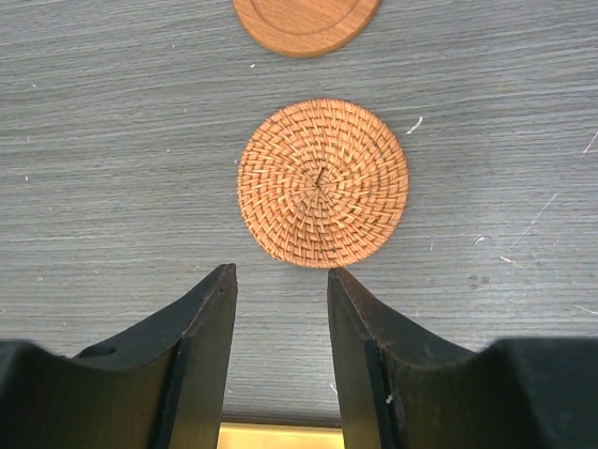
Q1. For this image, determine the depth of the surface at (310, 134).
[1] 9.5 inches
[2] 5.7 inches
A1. [1] 9.5 inches

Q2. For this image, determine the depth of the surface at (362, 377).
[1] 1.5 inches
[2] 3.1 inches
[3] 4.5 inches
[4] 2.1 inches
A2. [2] 3.1 inches

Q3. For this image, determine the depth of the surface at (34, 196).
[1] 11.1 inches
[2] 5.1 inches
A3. [1] 11.1 inches

